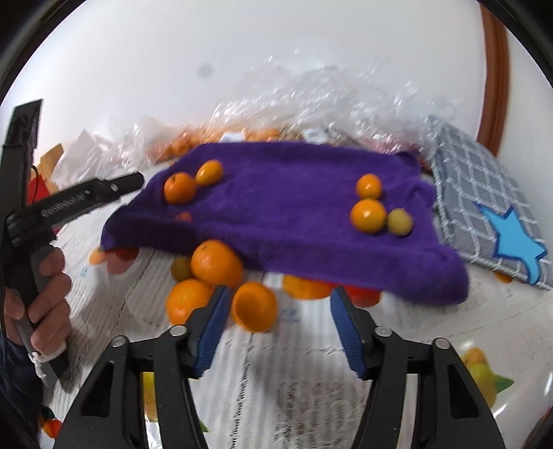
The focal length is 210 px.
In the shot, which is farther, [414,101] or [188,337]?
[414,101]

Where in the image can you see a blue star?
[511, 241]

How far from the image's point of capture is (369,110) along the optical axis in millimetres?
312

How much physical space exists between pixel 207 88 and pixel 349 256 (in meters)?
0.49

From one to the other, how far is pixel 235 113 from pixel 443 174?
0.40 m

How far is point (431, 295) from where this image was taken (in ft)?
0.44

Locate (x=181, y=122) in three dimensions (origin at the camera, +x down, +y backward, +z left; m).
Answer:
(-0.289, -0.454, 0.254)

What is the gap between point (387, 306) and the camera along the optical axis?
0.15 metres

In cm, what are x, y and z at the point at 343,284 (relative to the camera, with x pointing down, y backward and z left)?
(4.0, -16.5, -5.2)

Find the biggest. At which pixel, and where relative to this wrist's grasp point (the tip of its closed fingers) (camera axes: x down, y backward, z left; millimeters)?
[216, 264], offset (-15, -17, 47)

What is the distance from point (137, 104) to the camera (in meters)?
0.42

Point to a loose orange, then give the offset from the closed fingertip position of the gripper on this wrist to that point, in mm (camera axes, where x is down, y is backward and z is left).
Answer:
(255, 305), offset (9, -2, 17)

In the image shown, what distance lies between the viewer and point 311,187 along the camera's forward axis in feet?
0.88

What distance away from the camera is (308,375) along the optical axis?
11.5 centimetres

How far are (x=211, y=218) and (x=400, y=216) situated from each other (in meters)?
0.20

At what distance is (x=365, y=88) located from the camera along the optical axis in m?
0.28

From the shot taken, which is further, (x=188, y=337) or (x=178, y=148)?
(x=178, y=148)

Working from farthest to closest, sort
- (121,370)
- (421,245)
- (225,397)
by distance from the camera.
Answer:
(421,245)
(225,397)
(121,370)

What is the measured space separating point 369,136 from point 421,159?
0.10 metres

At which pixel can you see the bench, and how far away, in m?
(276, 380), 0.114 m

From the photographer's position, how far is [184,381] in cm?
4.9
